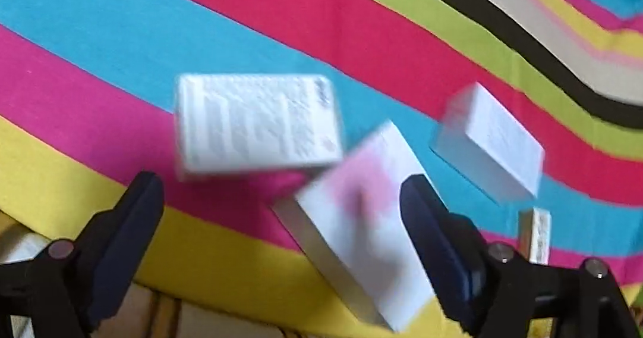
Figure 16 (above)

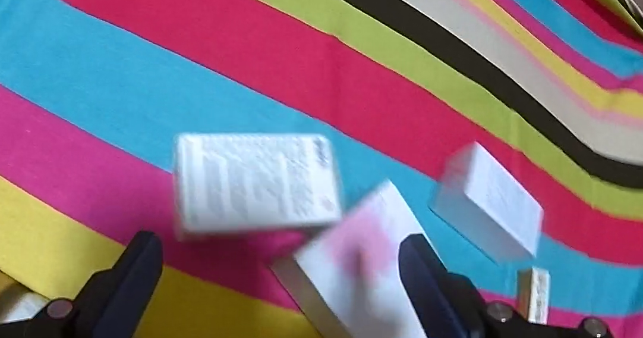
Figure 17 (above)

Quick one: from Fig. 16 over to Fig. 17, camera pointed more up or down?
Up

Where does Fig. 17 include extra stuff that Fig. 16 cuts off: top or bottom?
Top

